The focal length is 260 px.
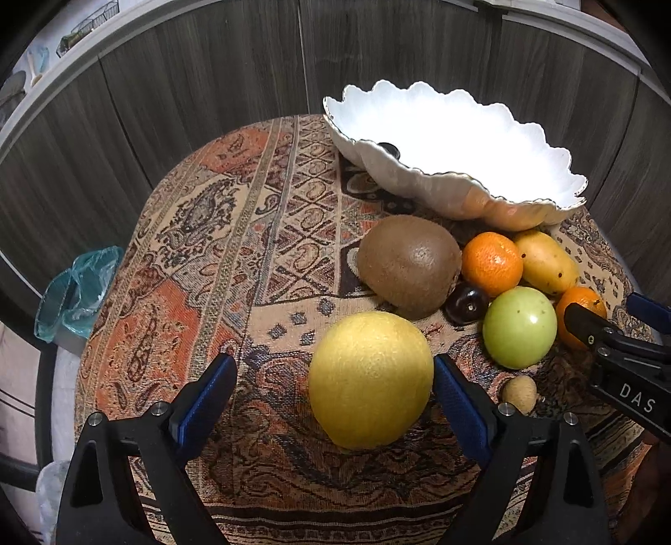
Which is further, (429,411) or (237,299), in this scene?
(237,299)

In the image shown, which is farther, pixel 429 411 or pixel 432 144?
pixel 432 144

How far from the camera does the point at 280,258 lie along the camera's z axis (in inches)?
7.22

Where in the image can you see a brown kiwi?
(409,264)

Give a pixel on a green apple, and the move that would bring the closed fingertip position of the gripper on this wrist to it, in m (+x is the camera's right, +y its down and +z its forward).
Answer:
(520, 327), offset (0.099, -0.013, -0.023)

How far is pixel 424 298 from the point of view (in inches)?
5.14

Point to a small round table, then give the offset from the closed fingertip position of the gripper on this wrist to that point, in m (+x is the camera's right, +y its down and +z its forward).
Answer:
(189,235), offset (-0.127, -0.079, 0.071)

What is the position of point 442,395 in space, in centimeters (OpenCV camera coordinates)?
(4.6, 4.6, 9.4)

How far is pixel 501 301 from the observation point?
122 mm

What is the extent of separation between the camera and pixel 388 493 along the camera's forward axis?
9.5cm

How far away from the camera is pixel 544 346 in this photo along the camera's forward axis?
10.5 cm

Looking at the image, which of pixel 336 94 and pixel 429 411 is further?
pixel 336 94

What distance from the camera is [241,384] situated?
13.2cm

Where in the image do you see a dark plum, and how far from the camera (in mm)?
[466, 304], 138 mm

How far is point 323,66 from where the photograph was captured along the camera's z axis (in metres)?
0.365

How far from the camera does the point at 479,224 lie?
18.8 cm

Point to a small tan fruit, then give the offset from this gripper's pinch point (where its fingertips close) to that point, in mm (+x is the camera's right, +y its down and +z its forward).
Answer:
(519, 393), offset (101, 24, -27)

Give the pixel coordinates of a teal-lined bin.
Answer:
(76,294)

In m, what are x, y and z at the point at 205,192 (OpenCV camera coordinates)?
(-0.135, -0.099, 0.238)

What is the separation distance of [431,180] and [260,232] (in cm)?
13.3

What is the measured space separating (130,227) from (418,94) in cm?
72.7

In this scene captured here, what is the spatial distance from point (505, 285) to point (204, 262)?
8.57 inches

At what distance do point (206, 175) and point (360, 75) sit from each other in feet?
1.265
